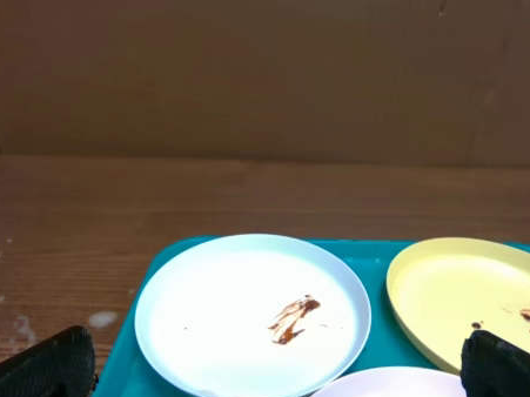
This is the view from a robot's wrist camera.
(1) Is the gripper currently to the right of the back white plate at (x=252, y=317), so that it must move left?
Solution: yep
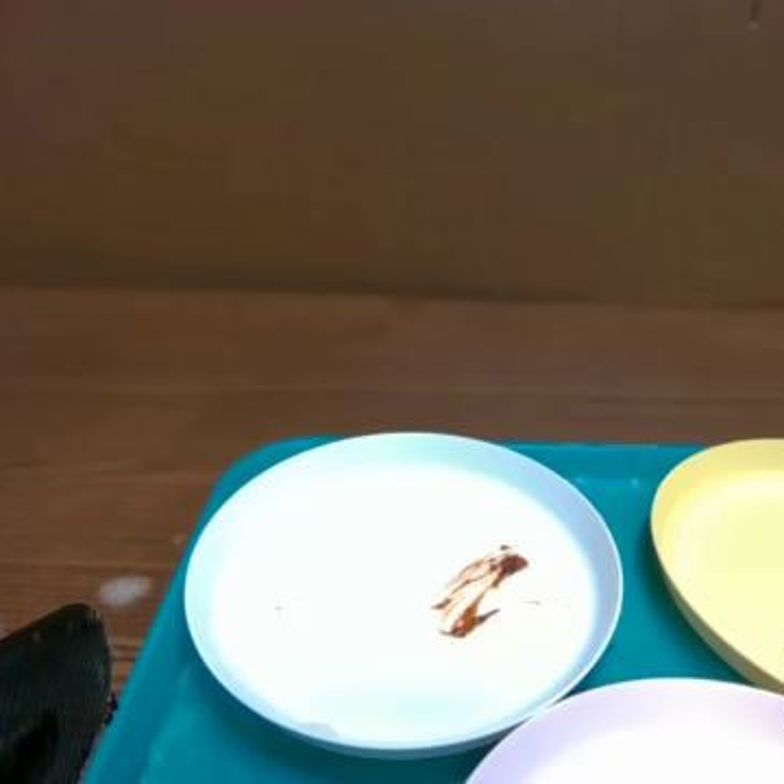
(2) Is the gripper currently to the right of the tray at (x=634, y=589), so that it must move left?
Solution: nope
